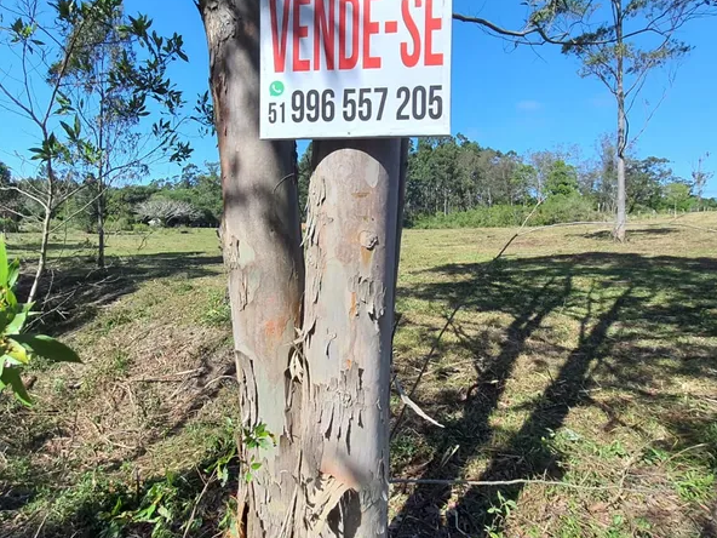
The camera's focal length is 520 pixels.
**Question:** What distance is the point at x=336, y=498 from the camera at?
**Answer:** 172.4 centimetres

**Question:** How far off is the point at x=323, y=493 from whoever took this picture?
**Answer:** 174.5 centimetres

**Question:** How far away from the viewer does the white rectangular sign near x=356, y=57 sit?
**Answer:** 164.9 centimetres

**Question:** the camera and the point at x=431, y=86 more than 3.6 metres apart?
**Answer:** No

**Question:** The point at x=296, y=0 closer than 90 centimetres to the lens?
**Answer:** No

